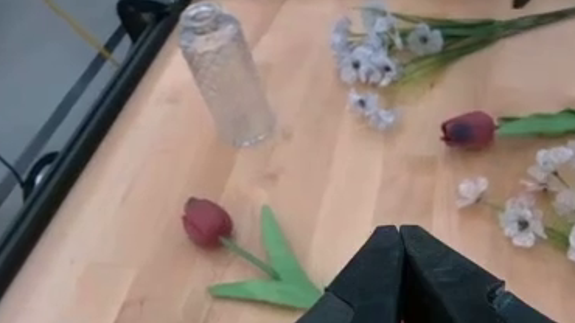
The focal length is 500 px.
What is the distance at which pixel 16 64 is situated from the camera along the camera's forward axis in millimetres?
2414

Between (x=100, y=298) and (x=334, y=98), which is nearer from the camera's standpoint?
(x=100, y=298)

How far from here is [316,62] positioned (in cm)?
56.0

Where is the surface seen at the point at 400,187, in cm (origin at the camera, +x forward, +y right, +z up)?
(42.2, 9.7, -2.2)

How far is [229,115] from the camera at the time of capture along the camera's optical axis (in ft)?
1.567

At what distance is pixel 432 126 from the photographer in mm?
458

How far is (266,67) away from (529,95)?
0.922 ft

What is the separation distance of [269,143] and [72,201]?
19.4cm

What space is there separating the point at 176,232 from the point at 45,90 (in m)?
2.021

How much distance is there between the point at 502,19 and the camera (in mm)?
537

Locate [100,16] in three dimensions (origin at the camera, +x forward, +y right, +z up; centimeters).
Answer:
(254.7, -88.7, 69.7)

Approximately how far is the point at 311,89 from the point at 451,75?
145mm

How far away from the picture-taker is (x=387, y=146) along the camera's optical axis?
455 mm

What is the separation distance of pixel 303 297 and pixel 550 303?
17.5cm

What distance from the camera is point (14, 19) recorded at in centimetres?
271.1

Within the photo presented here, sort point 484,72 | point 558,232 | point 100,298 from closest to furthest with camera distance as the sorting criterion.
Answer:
1. point 558,232
2. point 100,298
3. point 484,72

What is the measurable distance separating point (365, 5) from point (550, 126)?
0.955 feet

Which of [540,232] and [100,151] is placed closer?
[540,232]

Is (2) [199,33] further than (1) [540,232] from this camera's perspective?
Yes

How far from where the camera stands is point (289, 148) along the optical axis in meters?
0.482

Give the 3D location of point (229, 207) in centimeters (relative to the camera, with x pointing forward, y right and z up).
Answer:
(45.4, -5.0, -4.1)

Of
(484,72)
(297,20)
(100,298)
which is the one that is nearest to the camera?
(100,298)

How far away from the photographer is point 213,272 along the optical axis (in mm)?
412
